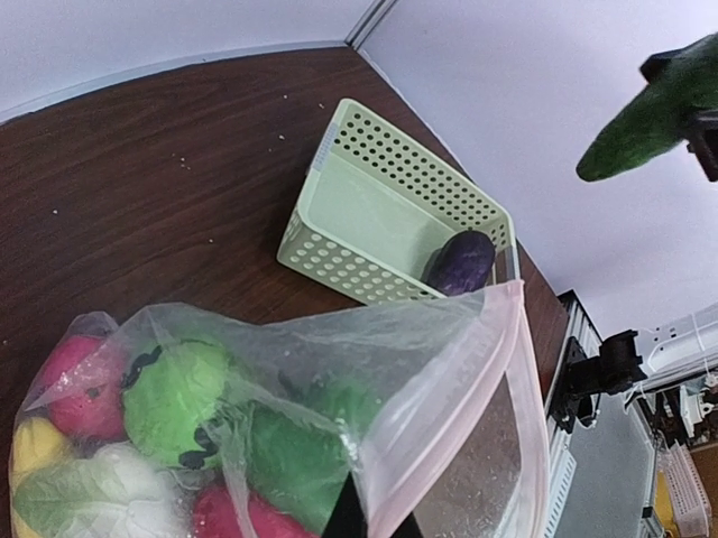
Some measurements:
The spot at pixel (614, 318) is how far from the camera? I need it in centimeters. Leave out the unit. 70.0
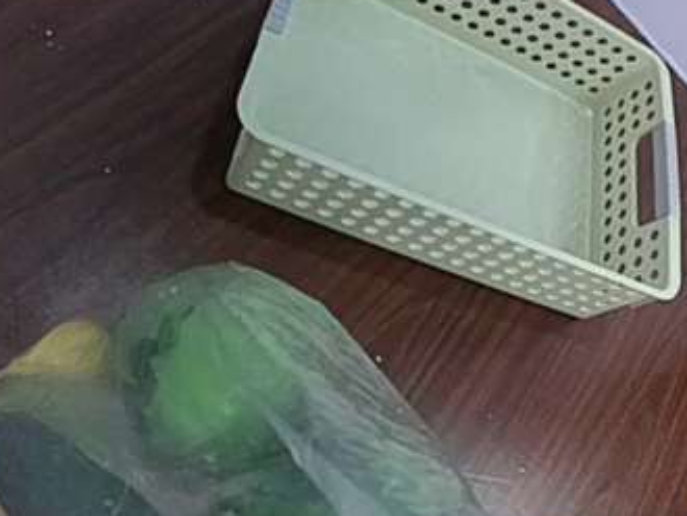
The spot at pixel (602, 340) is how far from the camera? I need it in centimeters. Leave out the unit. 48.1
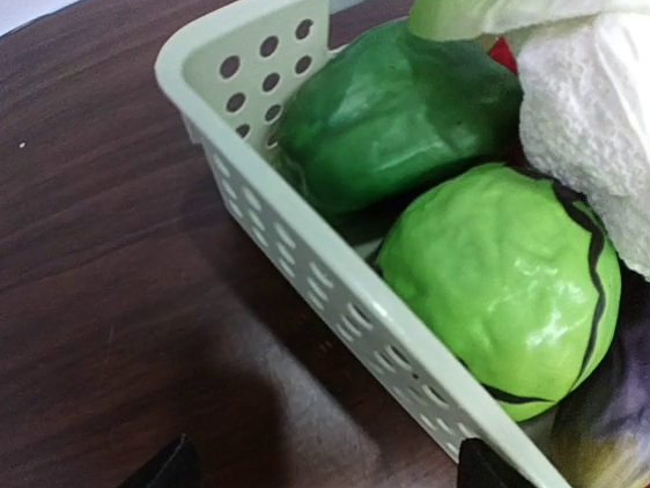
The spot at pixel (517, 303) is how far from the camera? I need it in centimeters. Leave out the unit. 8.2
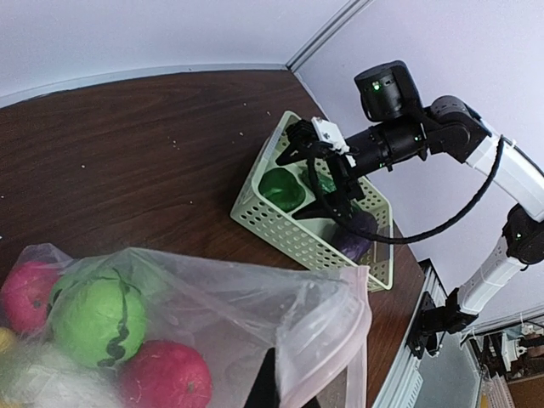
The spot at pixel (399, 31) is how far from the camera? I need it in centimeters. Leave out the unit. 57.9
